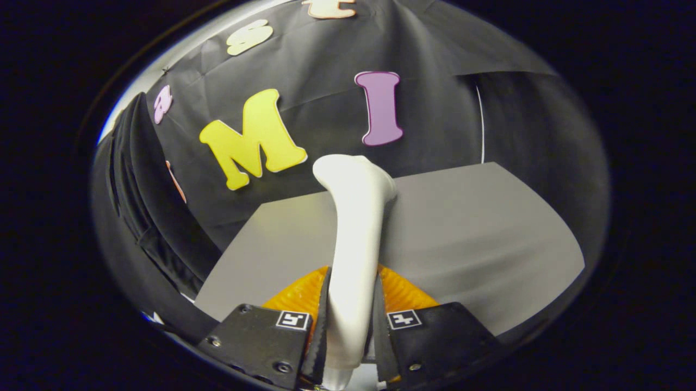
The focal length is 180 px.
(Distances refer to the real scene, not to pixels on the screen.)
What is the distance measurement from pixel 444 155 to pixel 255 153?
64.9cm

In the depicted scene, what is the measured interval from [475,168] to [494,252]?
16.7cm

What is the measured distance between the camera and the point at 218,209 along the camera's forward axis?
59.5 cm

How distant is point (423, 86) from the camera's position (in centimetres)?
38.8

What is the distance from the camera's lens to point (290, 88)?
1.303 feet

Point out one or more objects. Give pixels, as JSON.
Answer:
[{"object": "grey table", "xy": [478, 234]}, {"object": "dark garment", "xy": [144, 216]}, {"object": "white garment steamer", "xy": [353, 239]}]

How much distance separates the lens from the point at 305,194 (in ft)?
2.01

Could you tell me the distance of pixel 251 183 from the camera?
1.832 ft

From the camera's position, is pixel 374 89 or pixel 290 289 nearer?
pixel 290 289

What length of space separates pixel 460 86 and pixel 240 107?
2.354 feet

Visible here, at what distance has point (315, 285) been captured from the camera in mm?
106

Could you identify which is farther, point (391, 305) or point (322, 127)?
point (322, 127)

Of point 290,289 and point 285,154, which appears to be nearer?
point 290,289

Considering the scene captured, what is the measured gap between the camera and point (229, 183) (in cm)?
53.9

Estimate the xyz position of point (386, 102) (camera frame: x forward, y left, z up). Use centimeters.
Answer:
(44.3, -10.0, 33.2)

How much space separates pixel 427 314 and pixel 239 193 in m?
0.70

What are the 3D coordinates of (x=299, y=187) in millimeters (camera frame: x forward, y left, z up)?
(596, 186, 47)

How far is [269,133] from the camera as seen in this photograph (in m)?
0.47
